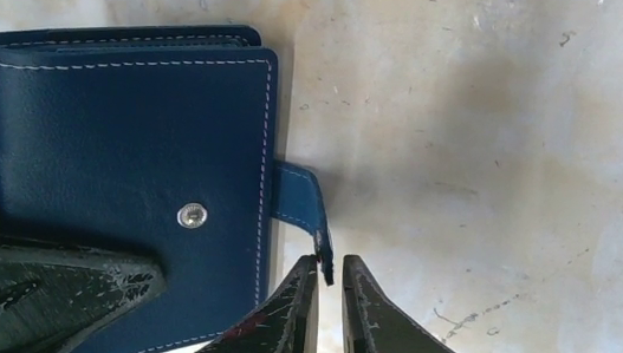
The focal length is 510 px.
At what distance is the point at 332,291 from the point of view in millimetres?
180

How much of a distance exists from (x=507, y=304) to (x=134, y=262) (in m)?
0.112

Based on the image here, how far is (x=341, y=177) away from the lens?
0.164m

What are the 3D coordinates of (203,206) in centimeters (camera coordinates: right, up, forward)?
(-3.3, -0.9, 15.9)

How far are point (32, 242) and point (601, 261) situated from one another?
15.2 centimetres

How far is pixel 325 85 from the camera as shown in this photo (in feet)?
0.512

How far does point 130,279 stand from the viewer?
15.2cm

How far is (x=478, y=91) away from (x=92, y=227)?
11.3 centimetres

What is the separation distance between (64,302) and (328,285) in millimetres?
77

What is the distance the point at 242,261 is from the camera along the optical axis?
0.576 ft

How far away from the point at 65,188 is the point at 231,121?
0.047 meters

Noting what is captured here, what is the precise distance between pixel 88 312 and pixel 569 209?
0.138 m

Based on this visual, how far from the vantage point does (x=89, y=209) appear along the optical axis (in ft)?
0.474

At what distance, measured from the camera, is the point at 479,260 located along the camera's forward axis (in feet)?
0.493

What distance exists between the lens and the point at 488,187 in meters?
0.142

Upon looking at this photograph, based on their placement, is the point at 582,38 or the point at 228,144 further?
the point at 228,144

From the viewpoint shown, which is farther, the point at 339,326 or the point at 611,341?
the point at 339,326

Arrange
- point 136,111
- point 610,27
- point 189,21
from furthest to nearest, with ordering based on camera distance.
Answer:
point 189,21 > point 136,111 > point 610,27

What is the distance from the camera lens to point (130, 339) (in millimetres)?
166

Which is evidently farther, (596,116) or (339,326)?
(339,326)

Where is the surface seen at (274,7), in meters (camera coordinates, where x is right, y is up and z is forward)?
(-0.011, 0.051, 0.156)

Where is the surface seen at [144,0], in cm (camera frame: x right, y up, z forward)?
(-5.6, 5.9, 17.7)

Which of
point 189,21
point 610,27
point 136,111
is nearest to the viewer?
point 610,27
